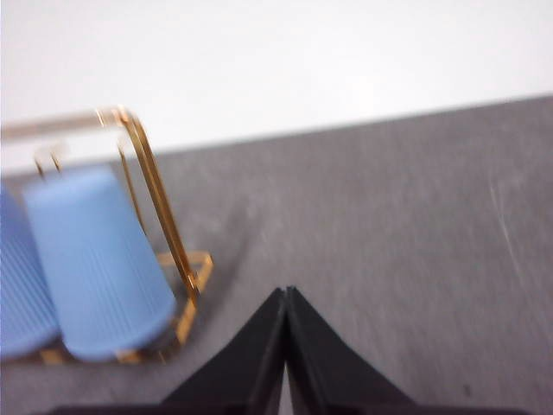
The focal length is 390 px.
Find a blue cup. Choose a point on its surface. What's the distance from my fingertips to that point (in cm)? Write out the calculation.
Where the fingertips would meet: pixel (286, 299), depth ≈ 12.3 cm
Blue cup: pixel (112, 294), depth ≈ 26.0 cm
Forward = object depth − fingertip depth = 26.0 − 12.3 = 13.7 cm
Right of the fingertips ≈ -11.4 cm
Down from the fingertips ≈ 2.9 cm
Distance = √(forward² + right² + down²) = √(13.7² + (-11.4)² + 2.9²) = 18.1 cm
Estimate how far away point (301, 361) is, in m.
0.09
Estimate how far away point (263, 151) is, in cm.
67.7
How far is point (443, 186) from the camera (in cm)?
46.6
